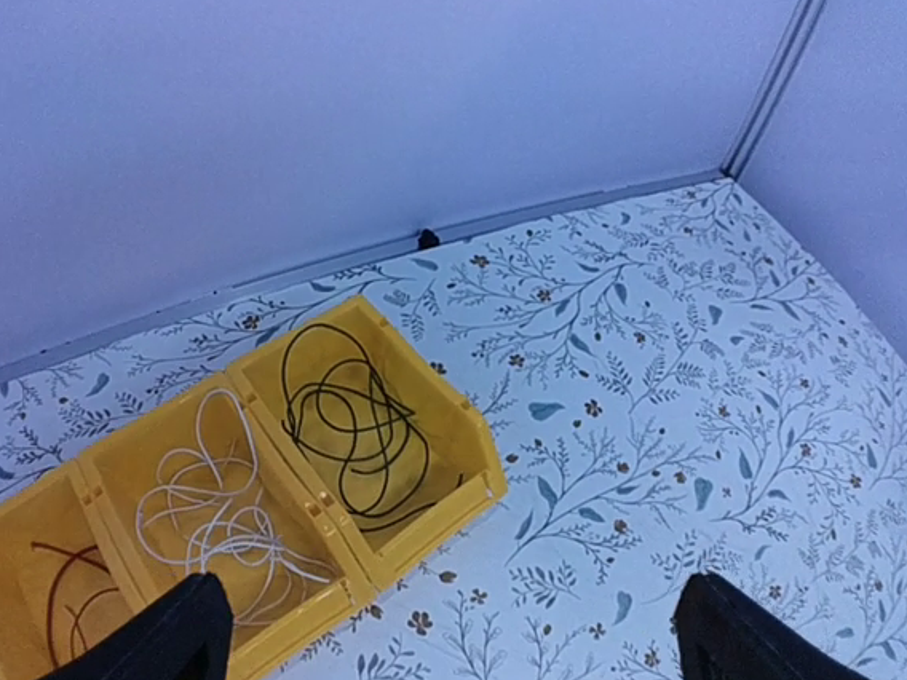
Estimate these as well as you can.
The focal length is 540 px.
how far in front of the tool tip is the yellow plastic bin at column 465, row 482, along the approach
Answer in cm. 22.2
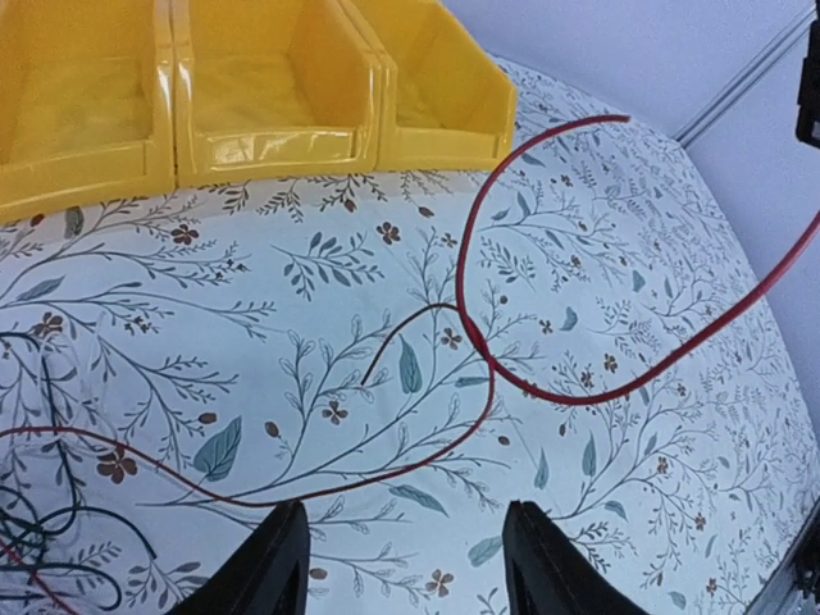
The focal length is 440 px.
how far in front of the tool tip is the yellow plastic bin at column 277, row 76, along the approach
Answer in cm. 29.3
